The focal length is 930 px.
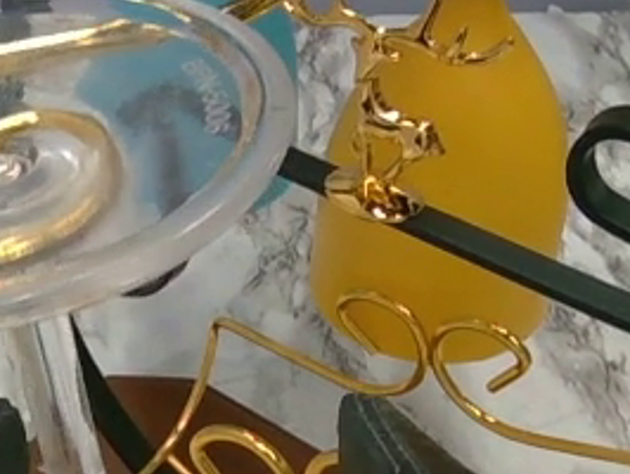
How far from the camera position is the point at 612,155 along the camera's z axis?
60.5cm

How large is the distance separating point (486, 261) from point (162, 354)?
0.264 metres

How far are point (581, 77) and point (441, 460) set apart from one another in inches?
23.75

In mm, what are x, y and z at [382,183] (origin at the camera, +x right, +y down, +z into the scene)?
(15, -12, 219)

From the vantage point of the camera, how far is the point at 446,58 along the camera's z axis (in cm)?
20.0

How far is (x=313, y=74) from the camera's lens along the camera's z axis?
650 mm

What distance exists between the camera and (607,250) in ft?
1.742

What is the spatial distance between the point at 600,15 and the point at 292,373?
447 mm

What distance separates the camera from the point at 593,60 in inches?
27.35

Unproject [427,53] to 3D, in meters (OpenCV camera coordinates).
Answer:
(0.024, -0.039, 0.205)

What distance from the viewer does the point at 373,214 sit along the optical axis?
0.219 meters

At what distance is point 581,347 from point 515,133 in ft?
0.863

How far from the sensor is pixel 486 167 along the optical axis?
23.2 centimetres

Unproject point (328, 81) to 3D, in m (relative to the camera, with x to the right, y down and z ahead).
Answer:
(0.007, -0.105, 0.646)

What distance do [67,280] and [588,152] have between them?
115 mm

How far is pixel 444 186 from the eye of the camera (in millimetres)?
228

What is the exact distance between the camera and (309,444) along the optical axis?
396 millimetres
